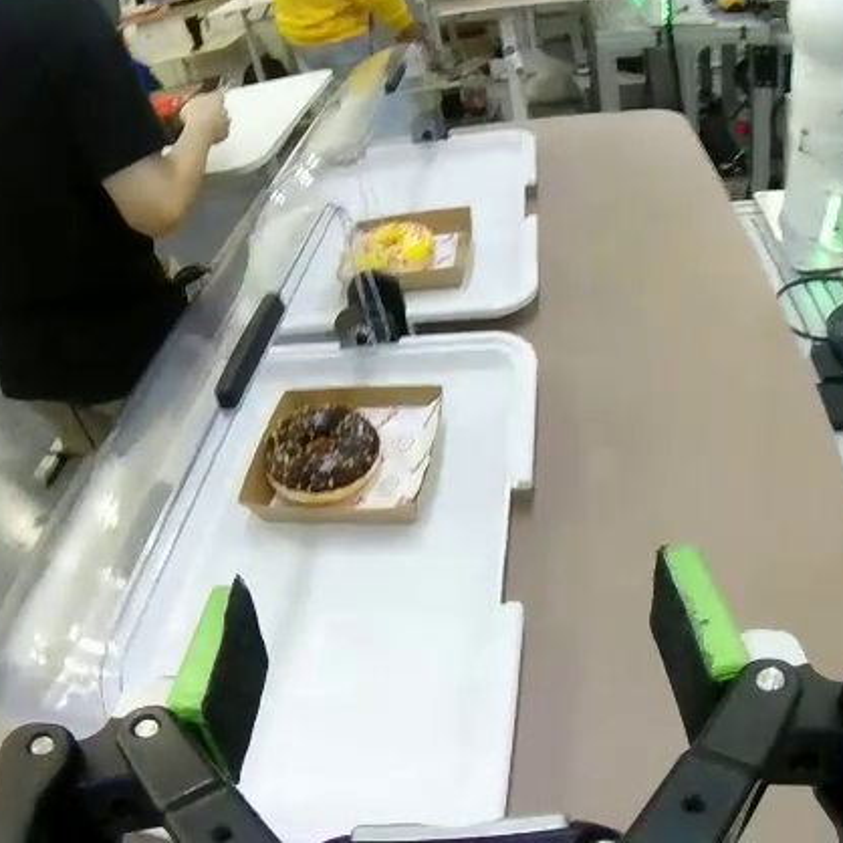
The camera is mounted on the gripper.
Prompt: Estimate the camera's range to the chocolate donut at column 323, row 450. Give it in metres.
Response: 0.56 metres

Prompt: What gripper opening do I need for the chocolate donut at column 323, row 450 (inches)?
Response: 4 inches

